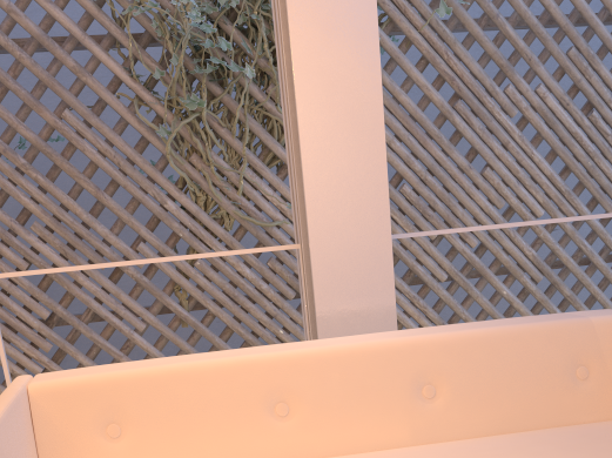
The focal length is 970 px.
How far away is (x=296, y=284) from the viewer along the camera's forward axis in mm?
3436

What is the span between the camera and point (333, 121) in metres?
1.84

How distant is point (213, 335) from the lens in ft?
11.0

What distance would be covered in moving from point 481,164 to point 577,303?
4.56ft

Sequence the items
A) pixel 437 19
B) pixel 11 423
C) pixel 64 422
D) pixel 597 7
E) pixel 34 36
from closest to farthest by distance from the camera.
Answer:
pixel 11 423
pixel 64 422
pixel 34 36
pixel 437 19
pixel 597 7

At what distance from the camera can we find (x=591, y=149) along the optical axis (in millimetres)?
3733

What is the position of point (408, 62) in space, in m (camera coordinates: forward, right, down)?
(3.56, 0.33, -0.49)

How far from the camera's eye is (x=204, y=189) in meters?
3.37

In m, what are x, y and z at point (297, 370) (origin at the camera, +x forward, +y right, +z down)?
(1.44, -0.01, 0.19)

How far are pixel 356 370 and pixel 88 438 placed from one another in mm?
398

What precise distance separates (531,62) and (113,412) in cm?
262

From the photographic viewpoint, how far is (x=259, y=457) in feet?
4.56

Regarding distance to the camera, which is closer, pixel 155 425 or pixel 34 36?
pixel 155 425

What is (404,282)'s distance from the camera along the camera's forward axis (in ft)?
11.6

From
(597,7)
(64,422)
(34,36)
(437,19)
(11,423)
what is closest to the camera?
(11,423)

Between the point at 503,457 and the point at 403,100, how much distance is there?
2.39 m

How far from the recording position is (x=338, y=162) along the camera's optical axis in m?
1.84

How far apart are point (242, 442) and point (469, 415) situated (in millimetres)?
341

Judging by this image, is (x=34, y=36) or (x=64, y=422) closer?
(x=64, y=422)

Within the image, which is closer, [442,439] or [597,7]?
[442,439]

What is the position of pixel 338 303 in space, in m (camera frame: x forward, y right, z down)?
(1.83, 0.06, 0.13)

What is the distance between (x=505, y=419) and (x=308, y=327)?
0.56 m

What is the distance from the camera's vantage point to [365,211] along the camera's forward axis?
184 cm
